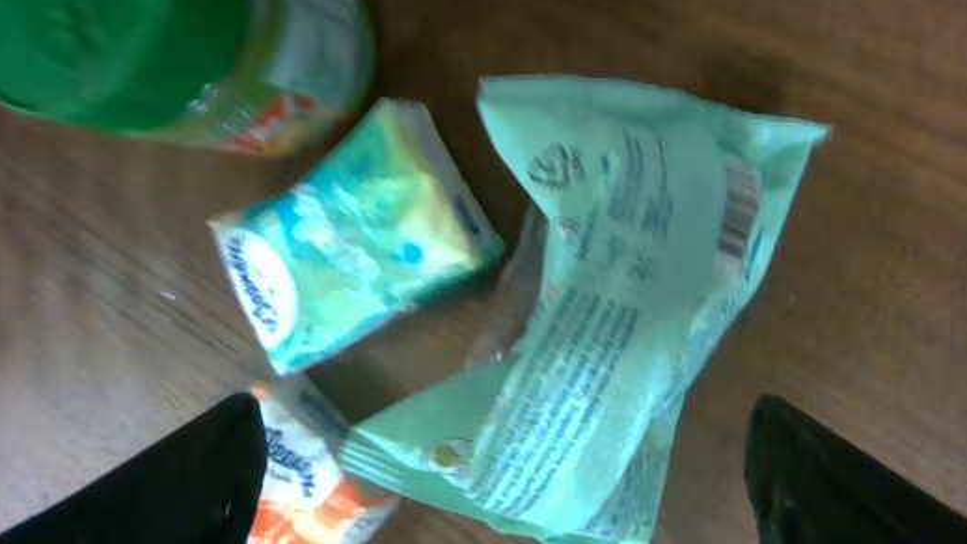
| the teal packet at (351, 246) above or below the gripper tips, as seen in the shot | Above |
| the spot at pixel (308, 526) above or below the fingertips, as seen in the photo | Below |
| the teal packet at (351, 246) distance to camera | 162mm |
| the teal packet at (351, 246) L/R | Left |
